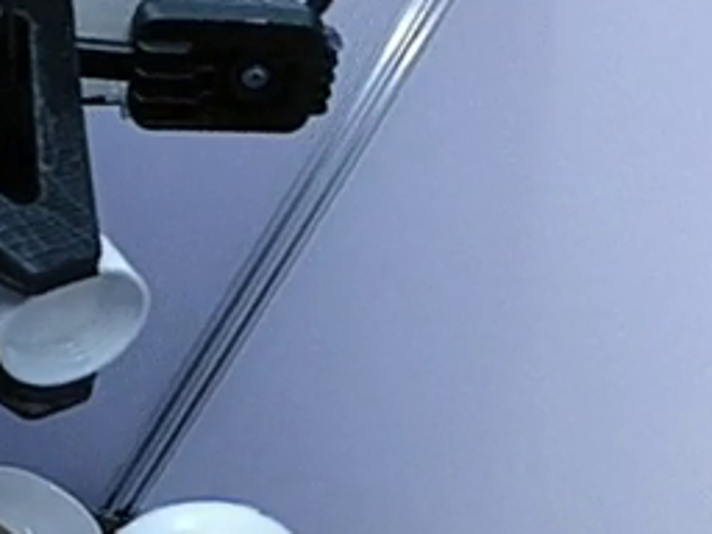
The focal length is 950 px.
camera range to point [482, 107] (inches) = 35.8
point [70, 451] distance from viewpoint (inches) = 36.1
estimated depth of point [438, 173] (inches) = 36.0
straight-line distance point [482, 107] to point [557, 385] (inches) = 11.3
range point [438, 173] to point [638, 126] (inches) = 8.0
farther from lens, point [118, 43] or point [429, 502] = point [429, 502]
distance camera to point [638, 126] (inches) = 31.9
